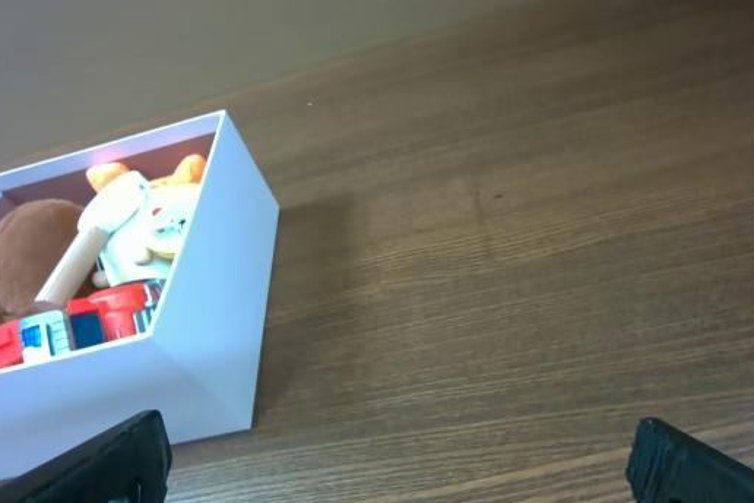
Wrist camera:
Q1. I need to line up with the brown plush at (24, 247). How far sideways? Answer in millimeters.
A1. 230mm to the left

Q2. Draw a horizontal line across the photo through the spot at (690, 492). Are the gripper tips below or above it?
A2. above

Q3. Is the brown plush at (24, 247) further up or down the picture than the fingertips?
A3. up

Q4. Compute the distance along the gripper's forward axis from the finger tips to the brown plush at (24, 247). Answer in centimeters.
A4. 18.4cm

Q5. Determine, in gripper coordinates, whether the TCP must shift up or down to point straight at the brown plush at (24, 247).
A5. down

